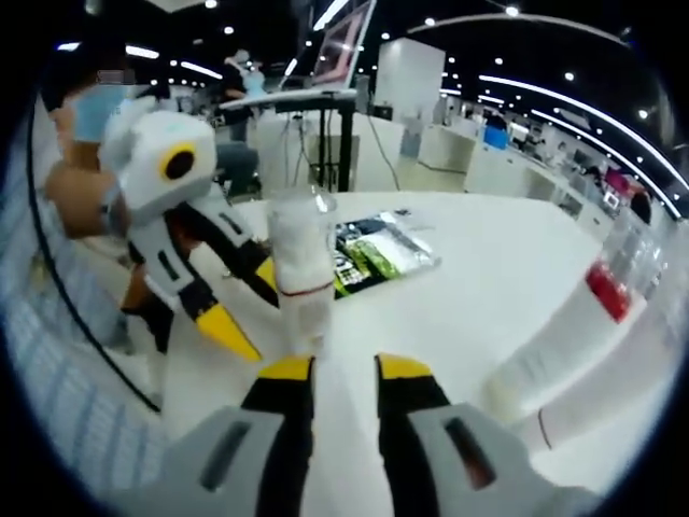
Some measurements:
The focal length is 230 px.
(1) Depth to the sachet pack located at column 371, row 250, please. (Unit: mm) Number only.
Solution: 266
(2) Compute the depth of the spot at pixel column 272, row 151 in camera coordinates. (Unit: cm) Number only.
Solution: 143.2
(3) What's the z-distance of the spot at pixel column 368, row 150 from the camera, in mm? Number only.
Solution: 1730
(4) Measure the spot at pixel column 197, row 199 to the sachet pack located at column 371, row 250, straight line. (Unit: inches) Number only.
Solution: 7.6
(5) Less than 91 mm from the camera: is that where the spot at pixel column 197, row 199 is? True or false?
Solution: false
